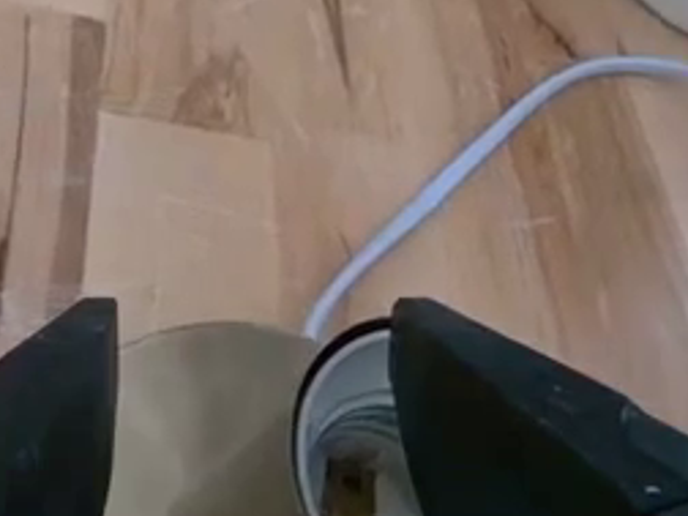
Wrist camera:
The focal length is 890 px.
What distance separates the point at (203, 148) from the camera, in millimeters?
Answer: 220
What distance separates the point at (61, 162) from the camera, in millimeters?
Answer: 200
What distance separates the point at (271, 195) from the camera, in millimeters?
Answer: 222
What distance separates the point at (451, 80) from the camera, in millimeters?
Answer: 273
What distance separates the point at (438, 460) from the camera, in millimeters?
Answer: 96
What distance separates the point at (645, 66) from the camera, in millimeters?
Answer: 315
